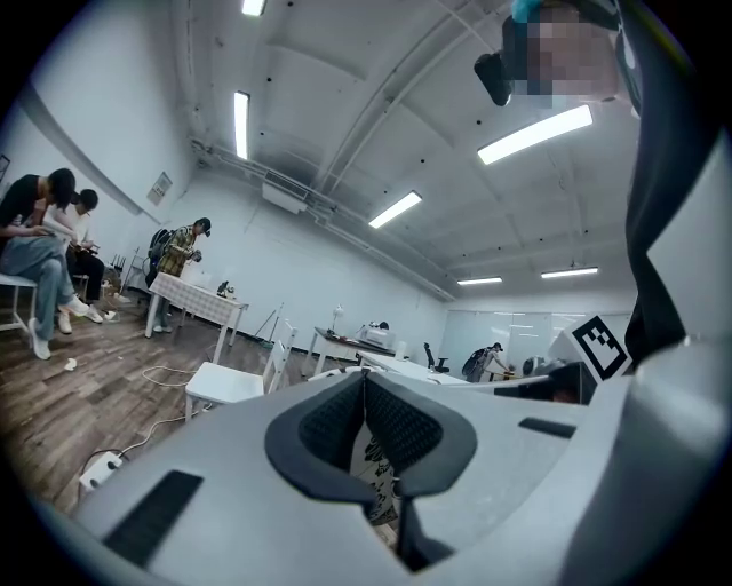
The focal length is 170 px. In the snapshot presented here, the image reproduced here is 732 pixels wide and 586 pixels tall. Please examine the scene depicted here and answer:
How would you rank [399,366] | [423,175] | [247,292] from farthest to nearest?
[247,292] → [423,175] → [399,366]

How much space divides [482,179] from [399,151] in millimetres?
1487

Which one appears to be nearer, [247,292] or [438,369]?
[247,292]

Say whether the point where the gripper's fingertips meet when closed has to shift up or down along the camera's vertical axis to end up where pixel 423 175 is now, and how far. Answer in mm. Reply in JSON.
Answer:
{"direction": "up", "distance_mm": 2096}

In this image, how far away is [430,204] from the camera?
10.902 ft

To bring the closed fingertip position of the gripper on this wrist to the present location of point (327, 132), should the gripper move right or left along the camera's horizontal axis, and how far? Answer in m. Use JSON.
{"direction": "left", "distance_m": 0.565}

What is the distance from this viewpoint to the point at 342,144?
2.203 metres

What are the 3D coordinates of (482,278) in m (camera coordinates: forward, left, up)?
(3.935, -3.089, 0.244)

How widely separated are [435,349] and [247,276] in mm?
6184

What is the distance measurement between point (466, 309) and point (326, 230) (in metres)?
5.009

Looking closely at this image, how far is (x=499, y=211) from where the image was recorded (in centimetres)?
275.2

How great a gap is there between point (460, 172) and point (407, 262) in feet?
9.800

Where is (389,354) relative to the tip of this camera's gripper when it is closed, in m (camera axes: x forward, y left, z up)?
(2.000, -0.332, -0.798)

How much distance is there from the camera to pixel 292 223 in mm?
3699

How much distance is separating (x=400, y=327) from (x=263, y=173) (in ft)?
17.184

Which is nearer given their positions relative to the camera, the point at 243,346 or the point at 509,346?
the point at 243,346

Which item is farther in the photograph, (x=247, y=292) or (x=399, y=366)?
(x=247, y=292)

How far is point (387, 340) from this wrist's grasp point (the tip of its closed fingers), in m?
2.325

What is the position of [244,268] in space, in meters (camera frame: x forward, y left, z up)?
(3.172, 2.485, 0.412)

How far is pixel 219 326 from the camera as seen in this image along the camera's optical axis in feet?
9.310

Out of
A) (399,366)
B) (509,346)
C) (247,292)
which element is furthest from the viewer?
(509,346)

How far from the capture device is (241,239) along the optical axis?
3.152 meters

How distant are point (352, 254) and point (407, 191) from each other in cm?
202.9

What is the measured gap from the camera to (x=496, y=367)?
3609mm

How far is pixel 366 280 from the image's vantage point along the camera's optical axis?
4.564 metres

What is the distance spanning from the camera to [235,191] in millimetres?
3036

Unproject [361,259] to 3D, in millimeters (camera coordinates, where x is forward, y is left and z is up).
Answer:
(4542, 27, 773)
